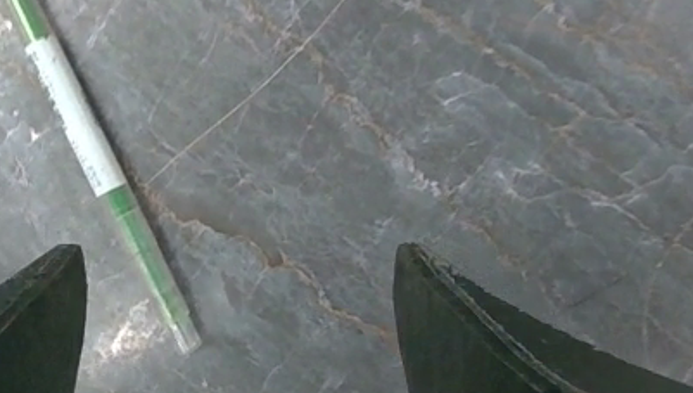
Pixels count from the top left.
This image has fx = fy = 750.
camera range to the surface at x=132, y=392 (mm) ... 226
range to the surface at x=249, y=310 (mm) ... 226
the surface at x=505, y=227 depth (mm) ... 230
